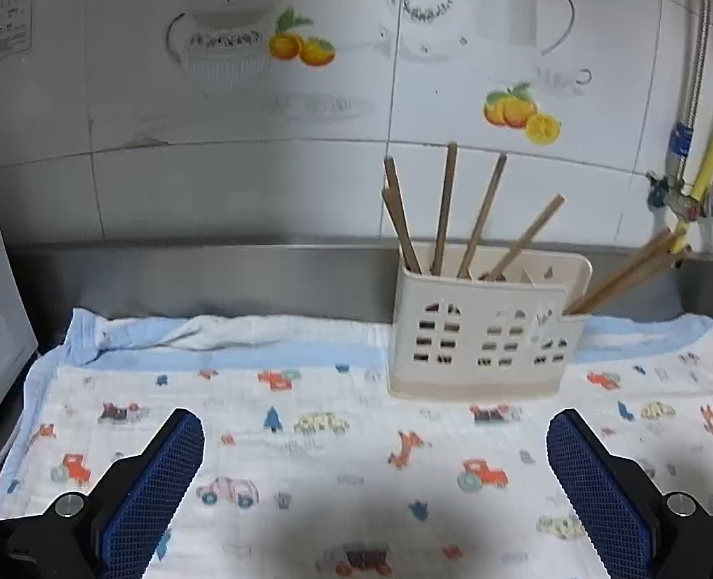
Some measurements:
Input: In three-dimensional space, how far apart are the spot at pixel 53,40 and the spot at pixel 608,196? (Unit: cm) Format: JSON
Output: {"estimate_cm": 69.7}
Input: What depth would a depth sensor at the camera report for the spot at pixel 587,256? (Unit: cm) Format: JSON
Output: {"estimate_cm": 49.6}
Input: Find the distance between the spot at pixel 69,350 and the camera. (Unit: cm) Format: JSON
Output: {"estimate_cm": 42.9}
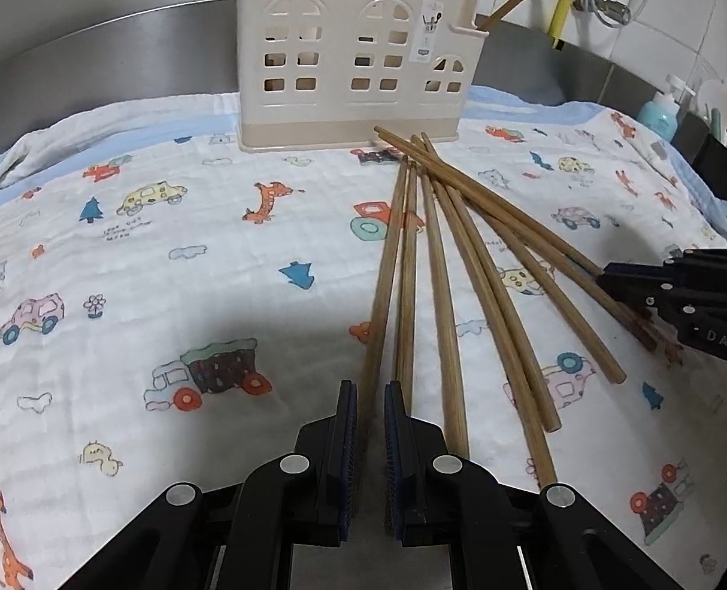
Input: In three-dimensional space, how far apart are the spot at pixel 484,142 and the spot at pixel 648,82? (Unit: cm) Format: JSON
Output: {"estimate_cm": 46.4}
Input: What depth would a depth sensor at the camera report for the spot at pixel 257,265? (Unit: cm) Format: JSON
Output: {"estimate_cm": 18.2}
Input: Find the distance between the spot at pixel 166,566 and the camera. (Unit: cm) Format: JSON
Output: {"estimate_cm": 4.3}
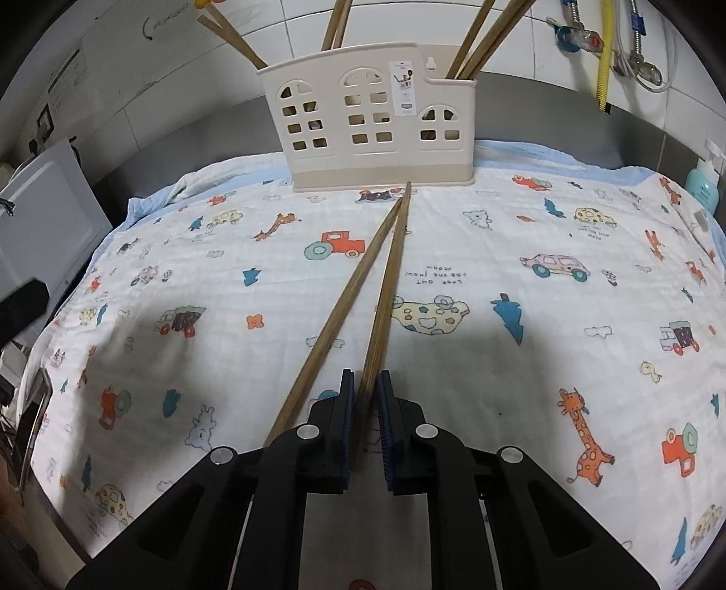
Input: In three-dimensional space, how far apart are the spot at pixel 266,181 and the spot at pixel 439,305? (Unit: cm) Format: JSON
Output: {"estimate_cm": 28.6}
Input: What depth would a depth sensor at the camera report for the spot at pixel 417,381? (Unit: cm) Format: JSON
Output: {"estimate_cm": 12.7}
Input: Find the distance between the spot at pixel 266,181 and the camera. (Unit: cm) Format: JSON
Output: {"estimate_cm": 31.9}
